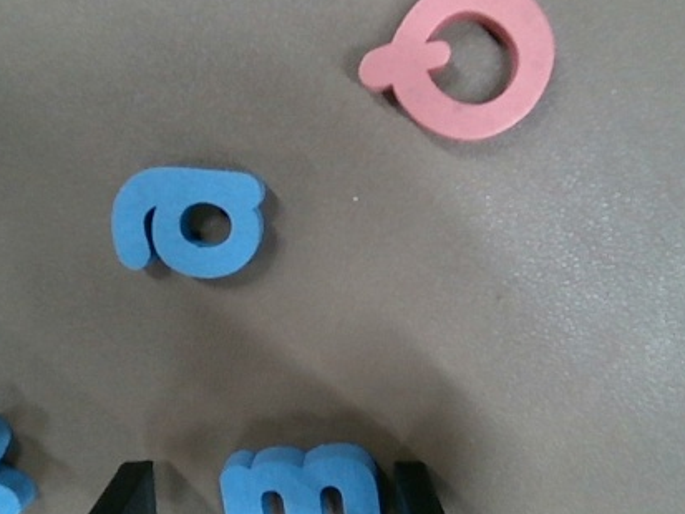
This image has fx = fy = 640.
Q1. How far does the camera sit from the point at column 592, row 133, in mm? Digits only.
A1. 139

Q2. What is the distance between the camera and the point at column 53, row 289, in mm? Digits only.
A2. 150

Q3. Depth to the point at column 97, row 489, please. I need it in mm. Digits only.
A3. 156

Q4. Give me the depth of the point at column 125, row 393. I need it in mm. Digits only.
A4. 152

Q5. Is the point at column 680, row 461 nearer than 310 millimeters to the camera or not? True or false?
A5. true

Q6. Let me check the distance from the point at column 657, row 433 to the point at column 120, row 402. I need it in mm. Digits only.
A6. 125

